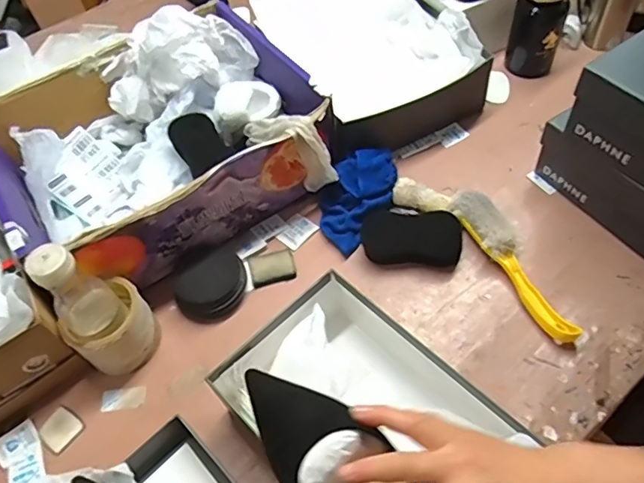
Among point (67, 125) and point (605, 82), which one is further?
point (67, 125)

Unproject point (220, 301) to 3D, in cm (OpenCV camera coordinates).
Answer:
(-12.4, 7.3, 64.5)

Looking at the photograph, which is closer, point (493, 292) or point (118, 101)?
point (493, 292)

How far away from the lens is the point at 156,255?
25.89 inches

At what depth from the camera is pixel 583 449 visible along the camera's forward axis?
365 millimetres

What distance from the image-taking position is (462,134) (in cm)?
79.1

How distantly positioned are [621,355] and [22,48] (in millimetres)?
1089

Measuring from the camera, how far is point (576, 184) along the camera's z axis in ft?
2.20

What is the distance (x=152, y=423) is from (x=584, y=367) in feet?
1.57

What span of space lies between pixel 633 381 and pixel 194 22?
67.9cm

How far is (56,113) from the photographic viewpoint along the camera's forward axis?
0.78 metres

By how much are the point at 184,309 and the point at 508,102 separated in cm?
58.5

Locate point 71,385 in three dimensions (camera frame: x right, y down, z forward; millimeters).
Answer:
(-292, 169, 625)

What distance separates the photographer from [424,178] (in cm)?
75.7

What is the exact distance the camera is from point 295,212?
744 mm

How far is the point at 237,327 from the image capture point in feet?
2.15

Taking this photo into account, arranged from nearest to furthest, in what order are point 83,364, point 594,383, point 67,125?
point 594,383 < point 83,364 < point 67,125

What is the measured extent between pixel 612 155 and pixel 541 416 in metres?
0.30

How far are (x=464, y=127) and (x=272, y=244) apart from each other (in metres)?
0.35

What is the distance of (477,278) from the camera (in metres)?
0.66

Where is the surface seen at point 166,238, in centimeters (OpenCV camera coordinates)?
(-18.9, -0.4, 64.6)

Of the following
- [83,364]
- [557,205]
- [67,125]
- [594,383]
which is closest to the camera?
[594,383]
